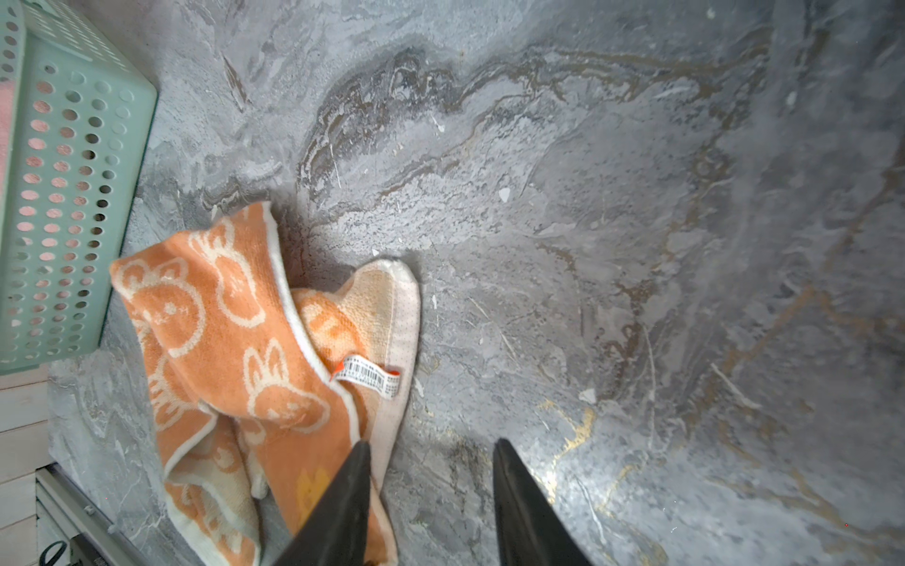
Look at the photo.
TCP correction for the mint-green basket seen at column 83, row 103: Left: 0.285 m / up: 0.091 m.
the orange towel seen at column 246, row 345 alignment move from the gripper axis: Left: 0.104 m / down: 0.027 m.
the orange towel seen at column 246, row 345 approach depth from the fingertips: 0.086 m.
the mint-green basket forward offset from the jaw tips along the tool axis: 0.237 m.
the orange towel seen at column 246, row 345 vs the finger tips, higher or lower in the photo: Higher.
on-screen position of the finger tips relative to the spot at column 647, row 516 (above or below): Above.
